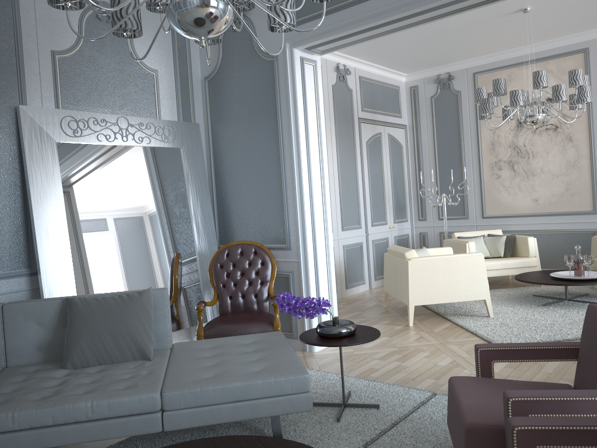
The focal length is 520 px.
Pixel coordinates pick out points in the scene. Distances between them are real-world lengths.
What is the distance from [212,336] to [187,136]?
1641mm

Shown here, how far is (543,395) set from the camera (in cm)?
149

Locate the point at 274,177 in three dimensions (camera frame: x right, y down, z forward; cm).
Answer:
(-18, -28, 387)

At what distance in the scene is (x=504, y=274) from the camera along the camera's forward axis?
553 cm

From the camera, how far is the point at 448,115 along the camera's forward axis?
677 centimetres

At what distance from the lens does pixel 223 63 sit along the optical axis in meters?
4.16

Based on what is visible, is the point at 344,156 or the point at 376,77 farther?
the point at 376,77

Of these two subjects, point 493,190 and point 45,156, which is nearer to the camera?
point 45,156

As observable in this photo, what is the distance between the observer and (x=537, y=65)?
238 inches

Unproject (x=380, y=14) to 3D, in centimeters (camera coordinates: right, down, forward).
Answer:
(52, -126, 325)

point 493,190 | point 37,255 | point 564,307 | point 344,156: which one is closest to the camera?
point 37,255

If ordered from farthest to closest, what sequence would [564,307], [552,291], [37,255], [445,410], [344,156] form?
[344,156], [552,291], [564,307], [37,255], [445,410]

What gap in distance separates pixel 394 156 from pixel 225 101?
3.26m

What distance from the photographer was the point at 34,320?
8.48 feet

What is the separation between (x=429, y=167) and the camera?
6.98m

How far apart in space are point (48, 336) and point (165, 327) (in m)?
0.57

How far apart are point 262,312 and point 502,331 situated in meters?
1.82

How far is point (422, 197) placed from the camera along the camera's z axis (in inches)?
256

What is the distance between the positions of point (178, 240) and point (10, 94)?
1465 millimetres

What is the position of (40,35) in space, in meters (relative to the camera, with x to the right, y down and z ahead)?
(-1.66, -1.15, 3.32)

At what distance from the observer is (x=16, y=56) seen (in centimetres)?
320

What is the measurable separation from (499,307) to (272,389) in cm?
327
